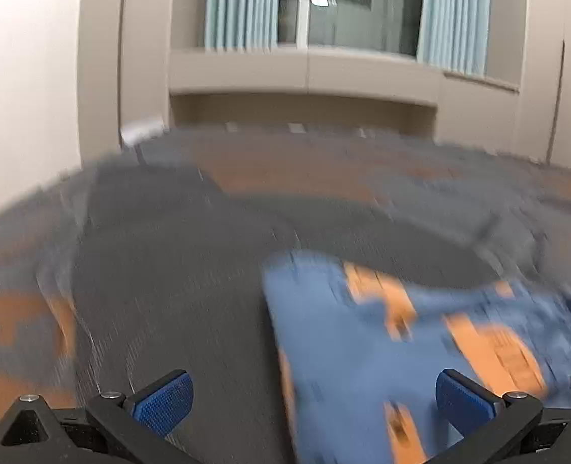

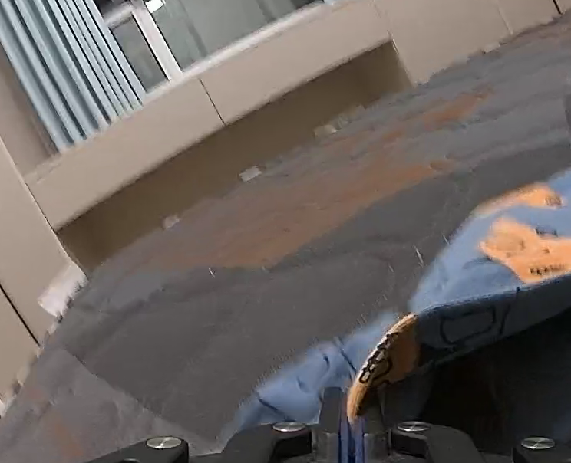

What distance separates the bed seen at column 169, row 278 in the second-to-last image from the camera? The depth at the bed seen at column 169, row 278 in the second-to-last image is 32.2 centimetres.
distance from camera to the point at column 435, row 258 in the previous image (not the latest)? The distance from the camera to the point at column 435, row 258 in the previous image (not the latest) is 37.5 centimetres.
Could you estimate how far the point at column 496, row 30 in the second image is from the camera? From where the picture was taken, the point at column 496, row 30 in the second image is about 209.4 centimetres away.
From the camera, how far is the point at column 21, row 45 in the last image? Seen from the camera, the point at column 21, row 45 in the last image lies at a depth of 224.3 centimetres.
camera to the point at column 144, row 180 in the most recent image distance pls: Along the camera's viewing axis, the point at column 144, row 180 in the most recent image is 230.8 centimetres out.
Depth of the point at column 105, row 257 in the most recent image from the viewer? The camera is separated from the point at column 105, row 257 in the most recent image by 226.1 centimetres.
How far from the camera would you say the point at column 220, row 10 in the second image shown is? In camera coordinates, the point at column 220, row 10 in the second image shown has a depth of 271.9 centimetres.
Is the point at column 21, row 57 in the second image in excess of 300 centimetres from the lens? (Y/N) N
